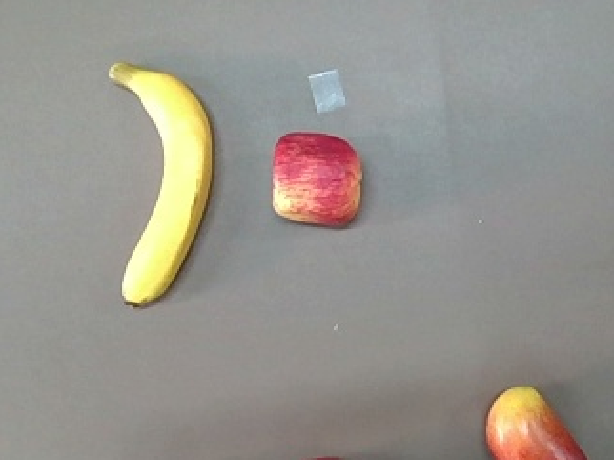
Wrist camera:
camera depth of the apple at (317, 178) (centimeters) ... 54.3
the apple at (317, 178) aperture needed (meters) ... 0.065
